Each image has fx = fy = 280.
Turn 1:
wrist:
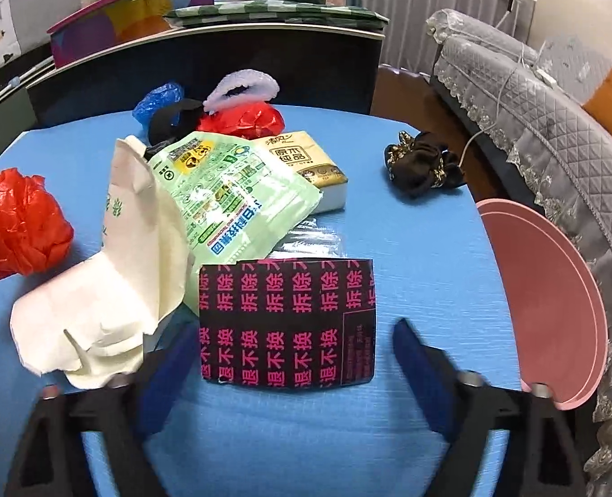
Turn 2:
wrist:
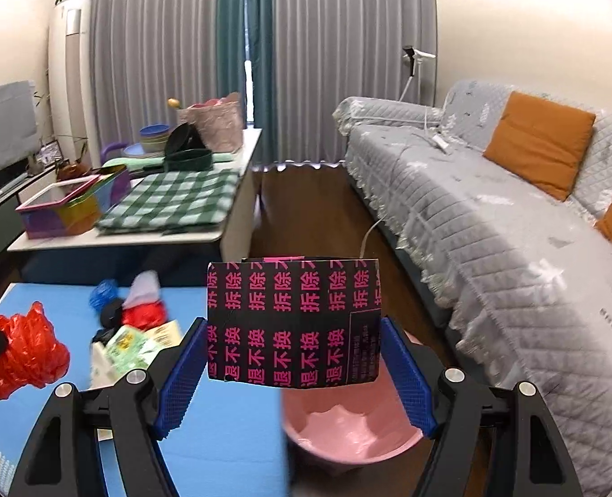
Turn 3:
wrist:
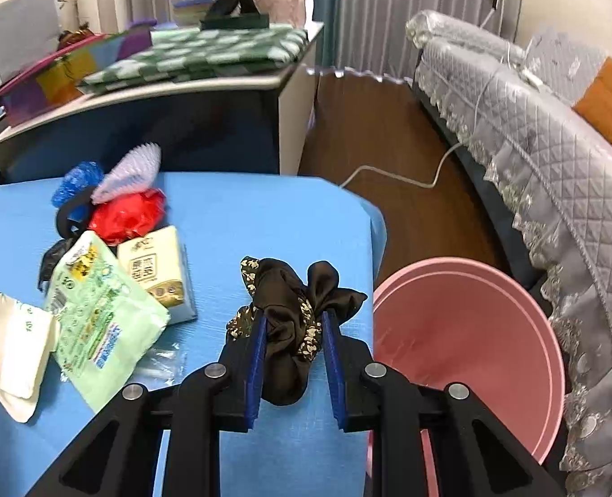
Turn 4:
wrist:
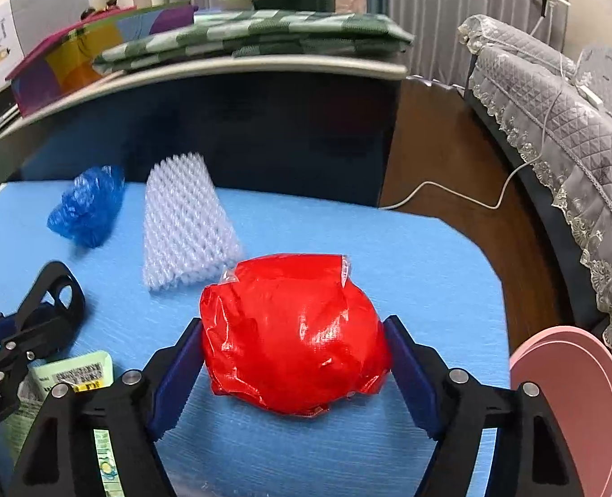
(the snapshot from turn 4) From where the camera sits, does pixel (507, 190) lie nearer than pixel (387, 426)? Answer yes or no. no
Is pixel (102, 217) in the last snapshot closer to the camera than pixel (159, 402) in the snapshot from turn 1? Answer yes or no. no
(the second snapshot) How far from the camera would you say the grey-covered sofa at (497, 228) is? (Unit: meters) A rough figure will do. 0.47
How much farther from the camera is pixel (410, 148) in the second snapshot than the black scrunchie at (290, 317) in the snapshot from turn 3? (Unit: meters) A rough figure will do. 0.92
